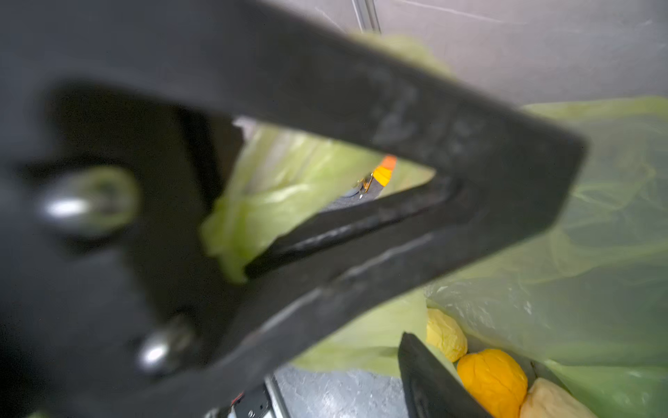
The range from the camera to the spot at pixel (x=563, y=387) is 27 centimetres.
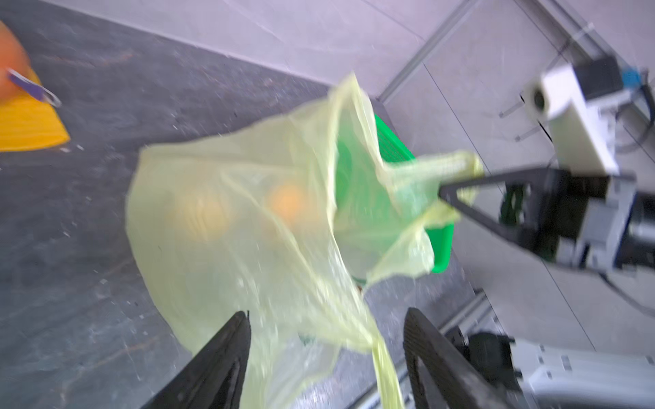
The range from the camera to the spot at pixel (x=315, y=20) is 57 centimetres.
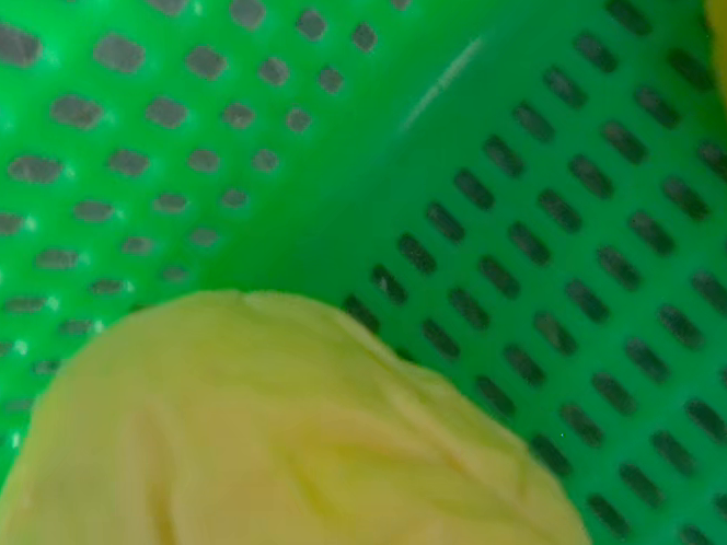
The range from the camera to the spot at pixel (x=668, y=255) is 11 centimetres.
